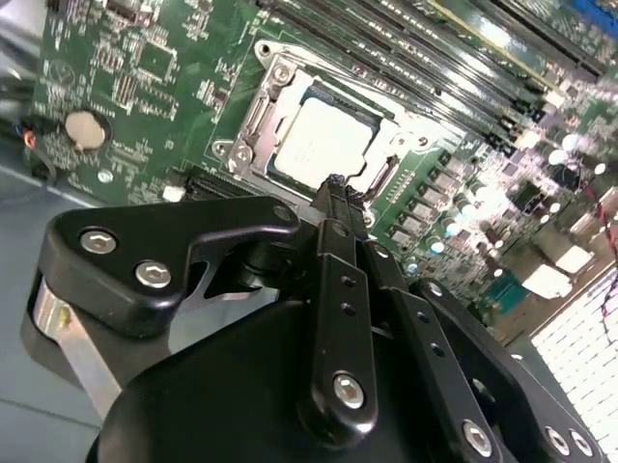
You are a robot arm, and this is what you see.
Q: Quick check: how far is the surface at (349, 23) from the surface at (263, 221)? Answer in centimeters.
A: The distance is about 12.0 centimeters.
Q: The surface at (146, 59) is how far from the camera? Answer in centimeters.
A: 18.6 centimeters, roughly.
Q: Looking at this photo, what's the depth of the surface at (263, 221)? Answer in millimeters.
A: About 104 millimeters.
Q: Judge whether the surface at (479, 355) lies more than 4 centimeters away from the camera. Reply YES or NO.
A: YES
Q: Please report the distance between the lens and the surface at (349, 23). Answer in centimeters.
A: Maybe 17.5 centimeters.
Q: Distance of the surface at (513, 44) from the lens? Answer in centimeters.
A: Roughly 18.0 centimeters.
